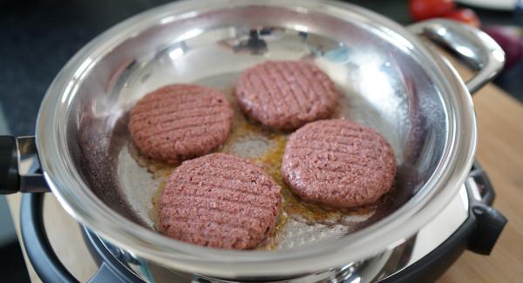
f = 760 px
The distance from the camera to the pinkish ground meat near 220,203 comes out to 578 mm.
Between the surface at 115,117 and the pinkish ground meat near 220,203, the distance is 149 mm.
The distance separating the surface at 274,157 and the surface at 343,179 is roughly 75 mm.
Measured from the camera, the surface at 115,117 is 668 mm away.
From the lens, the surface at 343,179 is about 600 mm away.
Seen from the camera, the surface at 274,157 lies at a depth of 650 mm.
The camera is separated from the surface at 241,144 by 663 mm.
